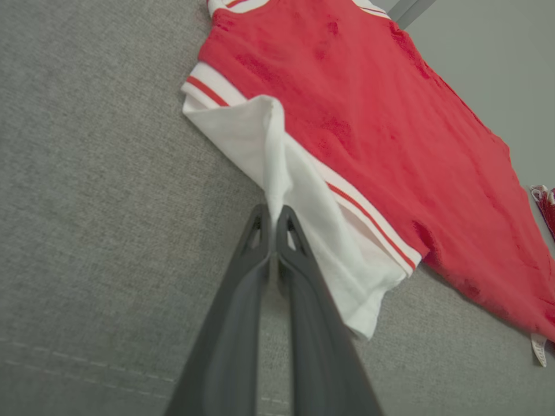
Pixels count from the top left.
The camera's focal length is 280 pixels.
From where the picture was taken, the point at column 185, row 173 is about 11.9 cm away.
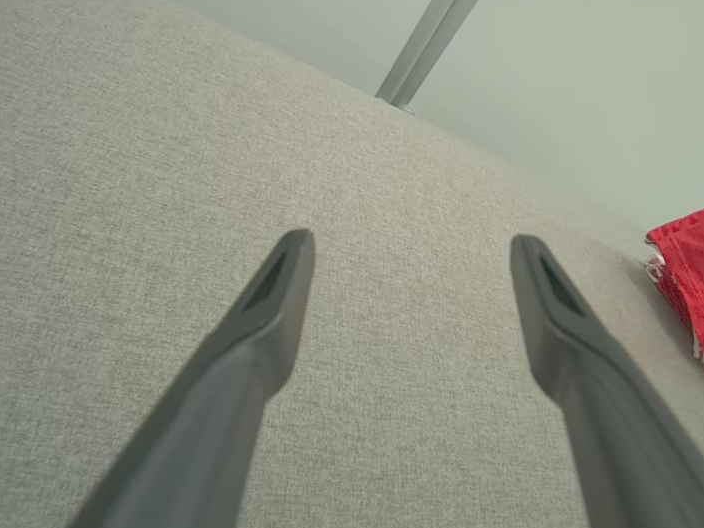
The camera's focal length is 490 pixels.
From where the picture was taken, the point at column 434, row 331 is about 28.3 cm away.
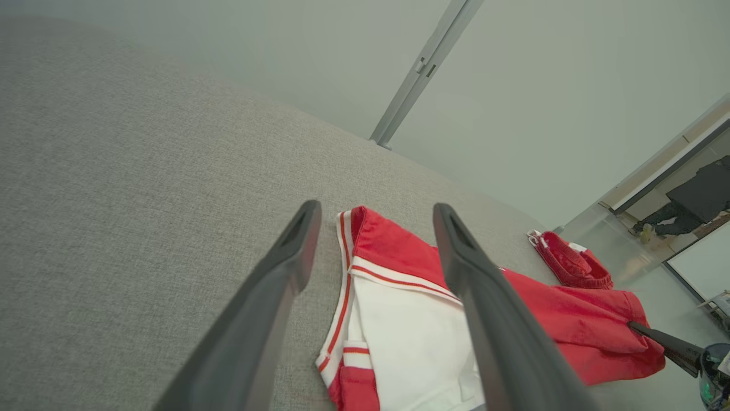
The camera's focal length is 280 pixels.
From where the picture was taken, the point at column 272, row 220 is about 25.1 cm away.
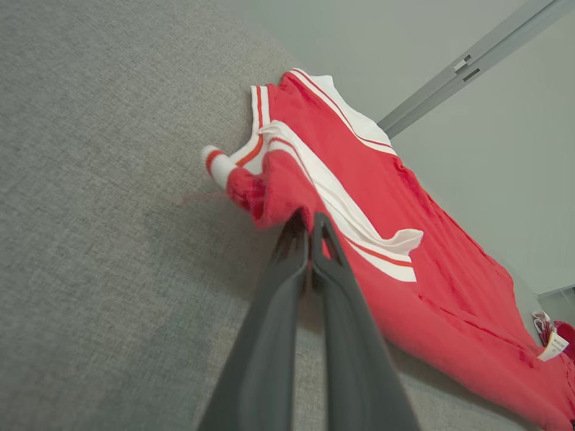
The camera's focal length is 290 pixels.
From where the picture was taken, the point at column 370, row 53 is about 57.3 cm away.
